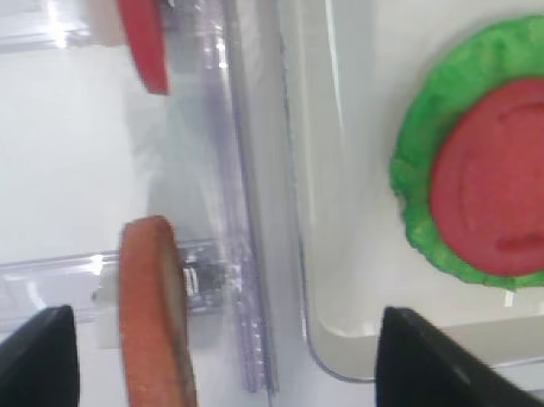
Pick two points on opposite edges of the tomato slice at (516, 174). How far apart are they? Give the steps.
Actual span ~ 8.4 cm
Edge pixels: (516, 81), (516, 275)
Span in the image = 275 - 81 = 194 px
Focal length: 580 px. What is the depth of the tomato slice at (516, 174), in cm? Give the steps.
Depth = focal length * actual span / span in the image = 580 * 8.4 / 194 = 25.1 cm
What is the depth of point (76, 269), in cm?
27.7
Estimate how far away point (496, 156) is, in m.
0.243
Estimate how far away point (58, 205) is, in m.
0.267
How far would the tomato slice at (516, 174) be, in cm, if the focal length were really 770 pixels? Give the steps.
Depth = focal length * actual span / span in the image = 770 * 8.4 / 194 = 33.3 cm
